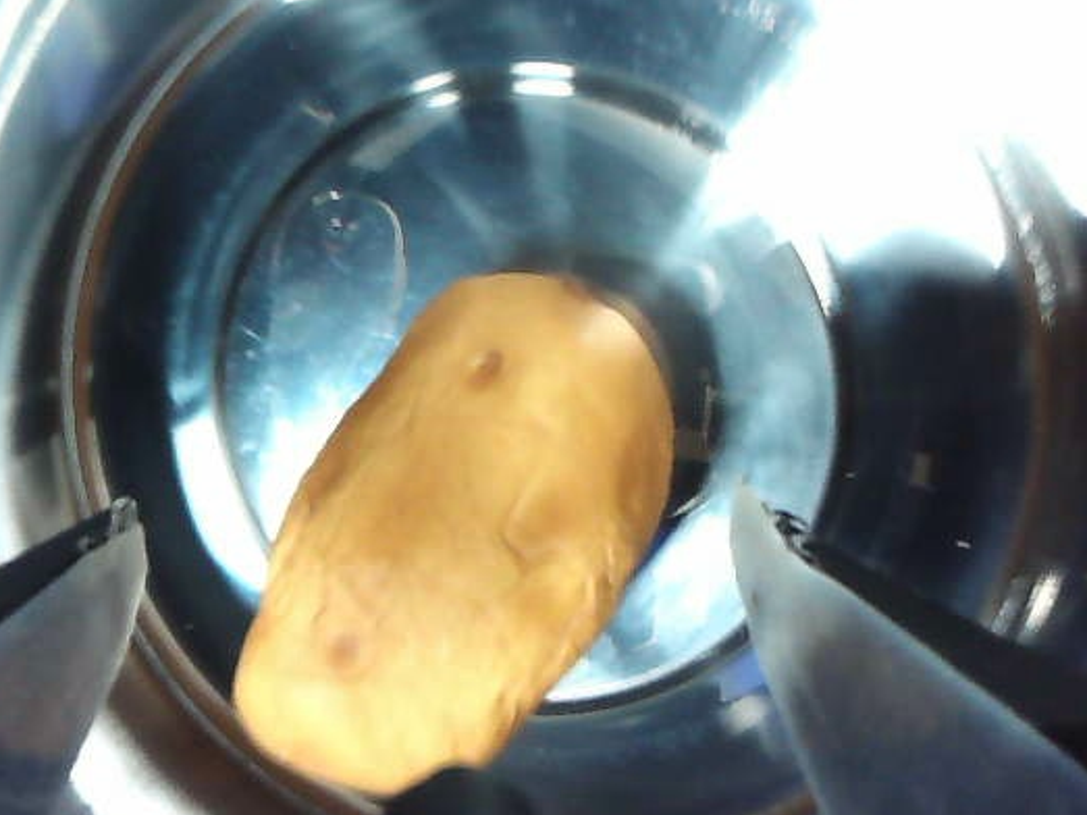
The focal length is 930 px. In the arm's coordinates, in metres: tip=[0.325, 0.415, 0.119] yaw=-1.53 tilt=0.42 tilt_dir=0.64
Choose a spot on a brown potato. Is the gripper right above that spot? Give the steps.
Brown potato: pixel (468, 516)
Where the gripper would land: (441, 527)
Gap right in the image ≈ 0.003 m
Gap up in the image ≈ 0.002 m
Image right, in the arm's axes = (cos(yaw), sin(yaw)) = (cos(-1.53), sin(-1.53)) = (0.041, -0.999)
Image up, in the arm's axes = (-sin(yaw), cos(yaw)) = (0.999, 0.041)
Move = gap right × image right + gap up × image up = 0.003 × (0.041, -0.999) + 0.002 × (0.999, 0.041) = (0.002, -0.003) m
Target = tip + move = (0.325, 0.415) + (0.002, -0.003) = (0.327, 0.412) m
Length of the move = √(0.002² + (-0.003)²) = 0.004 m
Lined up (within 0.02 m)? 0.004 < 0.02, so yes
